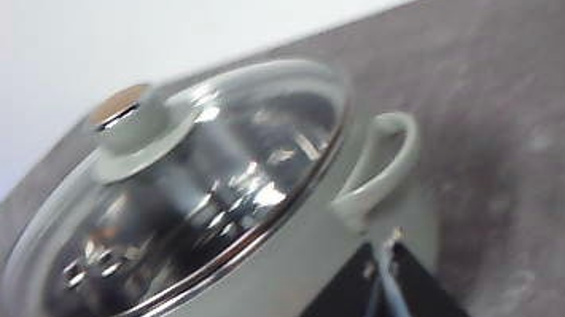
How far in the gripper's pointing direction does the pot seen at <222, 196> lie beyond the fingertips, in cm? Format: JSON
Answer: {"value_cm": 29.1}
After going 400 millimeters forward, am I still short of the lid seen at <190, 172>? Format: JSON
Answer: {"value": false}
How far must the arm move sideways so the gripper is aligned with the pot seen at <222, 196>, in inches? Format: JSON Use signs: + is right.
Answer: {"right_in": -4.0}
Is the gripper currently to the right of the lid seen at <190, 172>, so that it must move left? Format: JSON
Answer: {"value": true}
